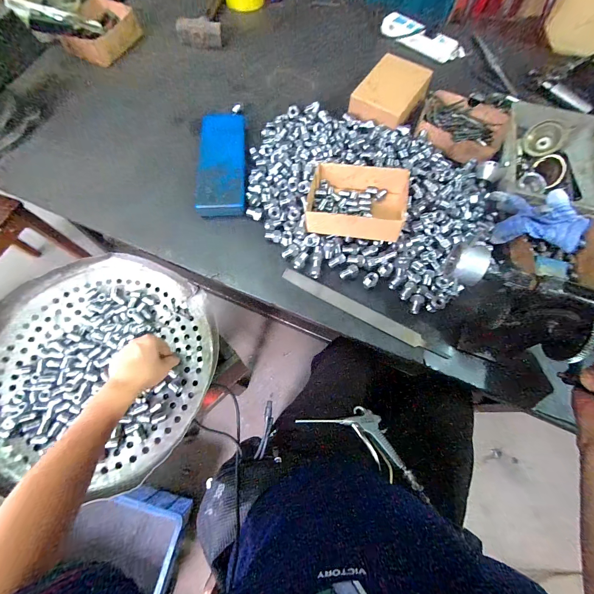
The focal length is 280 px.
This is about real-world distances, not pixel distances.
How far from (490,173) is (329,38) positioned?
21.33 inches

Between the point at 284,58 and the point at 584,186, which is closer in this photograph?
the point at 584,186

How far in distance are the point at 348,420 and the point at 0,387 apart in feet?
1.944

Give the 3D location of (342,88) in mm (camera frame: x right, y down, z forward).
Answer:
(116, -536, 722)

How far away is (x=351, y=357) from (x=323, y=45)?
2.573 ft

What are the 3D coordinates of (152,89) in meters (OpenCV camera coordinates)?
(-0.354, -0.507, 0.686)

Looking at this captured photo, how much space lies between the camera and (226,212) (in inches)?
20.62

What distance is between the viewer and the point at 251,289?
0.493 meters

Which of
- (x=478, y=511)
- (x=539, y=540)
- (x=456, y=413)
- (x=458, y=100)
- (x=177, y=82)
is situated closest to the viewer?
(x=456, y=413)

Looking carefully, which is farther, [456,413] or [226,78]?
[226,78]

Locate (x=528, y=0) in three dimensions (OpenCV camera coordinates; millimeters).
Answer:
(1181, -1518, 1434)

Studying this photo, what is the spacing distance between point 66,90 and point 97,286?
48.8cm

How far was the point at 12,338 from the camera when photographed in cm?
47.5

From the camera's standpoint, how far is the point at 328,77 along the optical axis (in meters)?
0.723

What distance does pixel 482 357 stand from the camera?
45.4cm

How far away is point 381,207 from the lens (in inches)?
19.92

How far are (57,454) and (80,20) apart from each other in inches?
36.03

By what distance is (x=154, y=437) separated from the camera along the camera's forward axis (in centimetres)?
43.9

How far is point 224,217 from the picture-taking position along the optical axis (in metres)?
0.538

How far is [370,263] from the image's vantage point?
488mm

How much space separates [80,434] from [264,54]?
0.867 metres

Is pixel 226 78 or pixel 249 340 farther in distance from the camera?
pixel 249 340

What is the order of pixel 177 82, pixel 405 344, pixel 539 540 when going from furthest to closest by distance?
1. pixel 539 540
2. pixel 177 82
3. pixel 405 344
